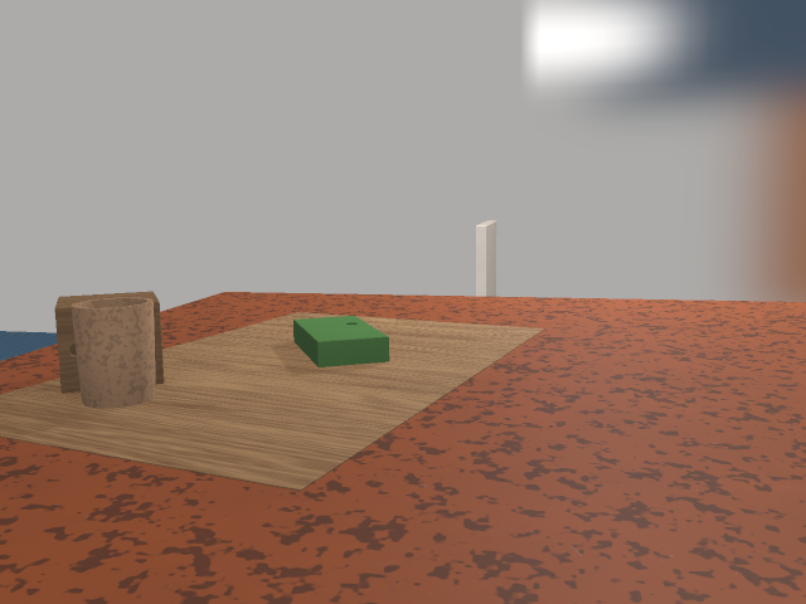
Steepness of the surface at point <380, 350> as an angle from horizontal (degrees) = 90
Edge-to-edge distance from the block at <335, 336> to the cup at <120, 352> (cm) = 12.3
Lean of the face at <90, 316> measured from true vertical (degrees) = 1
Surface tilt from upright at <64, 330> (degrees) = 0
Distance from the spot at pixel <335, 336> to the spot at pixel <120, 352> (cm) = 17.5
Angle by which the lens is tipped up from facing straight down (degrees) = 82
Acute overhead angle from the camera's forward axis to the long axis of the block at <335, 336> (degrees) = 18
